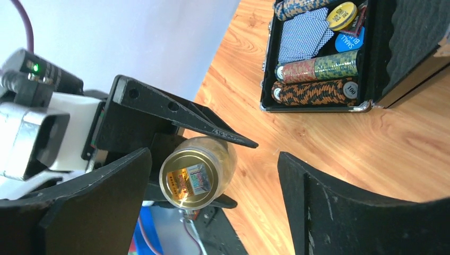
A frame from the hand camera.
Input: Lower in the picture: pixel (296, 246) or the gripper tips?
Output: pixel (296, 246)
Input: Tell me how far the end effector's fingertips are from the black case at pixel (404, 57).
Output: approximately 0.256 m
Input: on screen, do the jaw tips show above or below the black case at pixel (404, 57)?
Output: below
